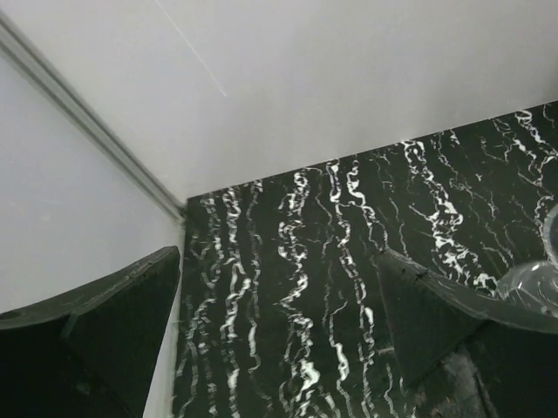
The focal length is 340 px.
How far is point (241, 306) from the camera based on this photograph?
610 millimetres

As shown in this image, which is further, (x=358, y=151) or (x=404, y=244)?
(x=358, y=151)

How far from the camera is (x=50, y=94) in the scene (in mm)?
509

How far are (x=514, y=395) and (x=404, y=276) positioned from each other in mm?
54

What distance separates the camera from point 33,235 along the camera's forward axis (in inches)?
17.26

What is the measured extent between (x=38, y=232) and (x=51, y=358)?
0.469 metres

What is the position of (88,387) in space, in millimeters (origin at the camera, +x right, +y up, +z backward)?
(-46, -42, -80)

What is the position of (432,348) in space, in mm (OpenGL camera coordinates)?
(43, -39, -95)

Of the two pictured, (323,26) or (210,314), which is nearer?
(323,26)

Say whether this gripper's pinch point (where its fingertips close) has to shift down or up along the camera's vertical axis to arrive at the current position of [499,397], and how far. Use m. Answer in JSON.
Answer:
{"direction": "down", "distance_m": 0.019}

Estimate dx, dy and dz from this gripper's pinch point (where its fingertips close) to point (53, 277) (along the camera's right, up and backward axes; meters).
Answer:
(-0.304, -0.069, -0.304)

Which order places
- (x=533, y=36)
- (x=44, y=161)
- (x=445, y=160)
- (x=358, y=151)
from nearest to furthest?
1. (x=44, y=161)
2. (x=533, y=36)
3. (x=445, y=160)
4. (x=358, y=151)

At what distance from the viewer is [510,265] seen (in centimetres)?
51.8

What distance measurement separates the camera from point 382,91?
59.8 centimetres

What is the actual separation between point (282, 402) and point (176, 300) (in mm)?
278

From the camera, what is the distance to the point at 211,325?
0.607 m

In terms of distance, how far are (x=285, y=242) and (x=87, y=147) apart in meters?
0.386

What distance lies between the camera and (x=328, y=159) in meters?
0.735

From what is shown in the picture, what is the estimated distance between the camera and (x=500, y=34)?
0.530m

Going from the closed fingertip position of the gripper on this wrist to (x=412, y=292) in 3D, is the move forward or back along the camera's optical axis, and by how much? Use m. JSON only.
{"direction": "back", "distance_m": 0.040}

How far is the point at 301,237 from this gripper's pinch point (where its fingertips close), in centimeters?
50.7

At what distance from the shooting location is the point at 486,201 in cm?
58.5

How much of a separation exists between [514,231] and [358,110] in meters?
0.332

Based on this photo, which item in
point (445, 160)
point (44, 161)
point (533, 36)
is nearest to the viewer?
point (44, 161)

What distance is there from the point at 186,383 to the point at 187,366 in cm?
2.7

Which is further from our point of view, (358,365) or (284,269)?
(284,269)

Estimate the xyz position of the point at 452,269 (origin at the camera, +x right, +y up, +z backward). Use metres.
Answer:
(0.275, -0.092, -0.541)
